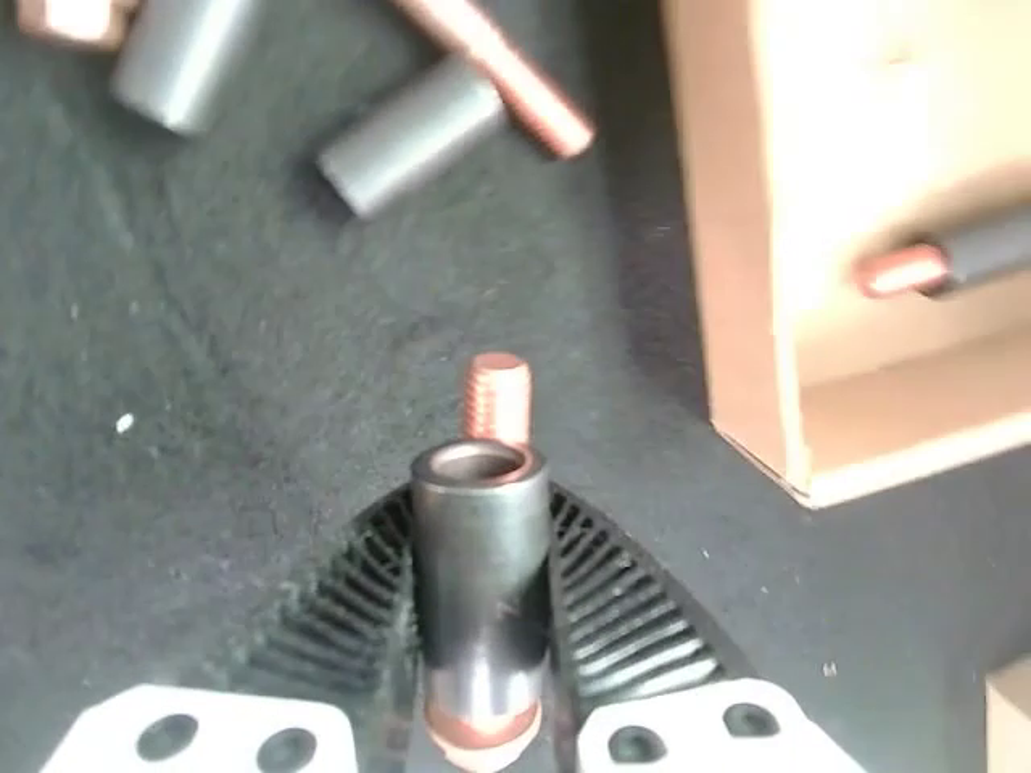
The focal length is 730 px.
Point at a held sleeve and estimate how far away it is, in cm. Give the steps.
Position in the image: (479, 598)
Endpoints: (479, 441), (486, 723)
Apparent size = sqrt((486 - 479)^2 + (723 - 441)^2) = 282 px
True size ≈ 3.9 cm
Distance = focal length * true size / apparent size = 730 * 3.9 / 282 = 10.1 cm
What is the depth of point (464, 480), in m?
0.098
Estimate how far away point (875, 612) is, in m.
0.270
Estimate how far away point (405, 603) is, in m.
0.101
